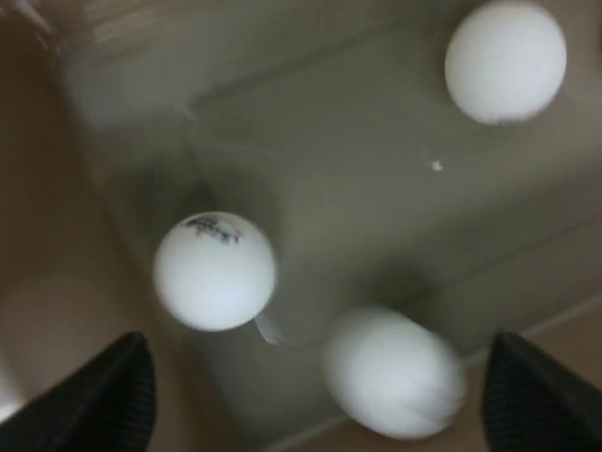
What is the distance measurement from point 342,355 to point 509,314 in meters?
0.075

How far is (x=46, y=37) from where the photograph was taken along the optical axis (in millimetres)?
192

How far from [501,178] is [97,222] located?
0.503 feet

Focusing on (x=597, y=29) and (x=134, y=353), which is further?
(x=597, y=29)

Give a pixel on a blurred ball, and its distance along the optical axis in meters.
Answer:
(392,373), 0.195 meters

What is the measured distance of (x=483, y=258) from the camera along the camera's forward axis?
22.8 centimetres

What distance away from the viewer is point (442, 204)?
22.3 centimetres

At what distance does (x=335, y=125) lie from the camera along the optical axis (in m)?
0.212

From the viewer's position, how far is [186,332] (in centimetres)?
21.1

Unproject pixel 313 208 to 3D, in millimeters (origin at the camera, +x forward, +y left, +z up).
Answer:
(214, -5, 7)

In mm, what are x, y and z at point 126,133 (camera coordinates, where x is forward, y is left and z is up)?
(202, 61, 33)

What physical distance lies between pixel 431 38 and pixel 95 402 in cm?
18.0

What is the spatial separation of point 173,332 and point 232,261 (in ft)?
0.179

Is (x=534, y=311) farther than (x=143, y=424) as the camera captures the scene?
Yes

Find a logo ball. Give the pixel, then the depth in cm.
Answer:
(214, 270), 16.9 cm

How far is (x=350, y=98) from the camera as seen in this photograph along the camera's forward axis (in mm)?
212

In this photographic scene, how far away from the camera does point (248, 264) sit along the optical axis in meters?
0.174

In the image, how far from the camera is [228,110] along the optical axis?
20.3 centimetres

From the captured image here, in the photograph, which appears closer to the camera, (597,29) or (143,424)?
(143,424)
